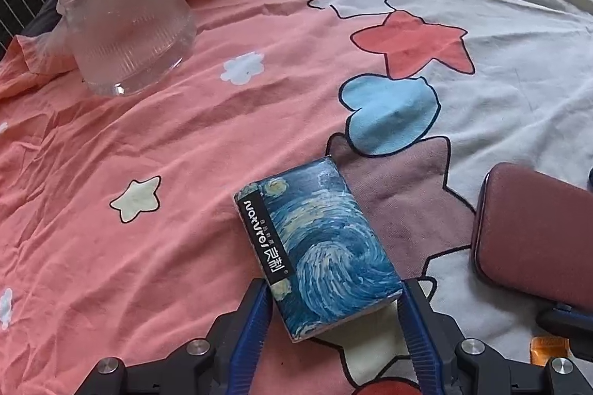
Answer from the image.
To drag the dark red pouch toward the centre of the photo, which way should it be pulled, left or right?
Left.
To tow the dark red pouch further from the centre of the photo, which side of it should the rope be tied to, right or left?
Right.
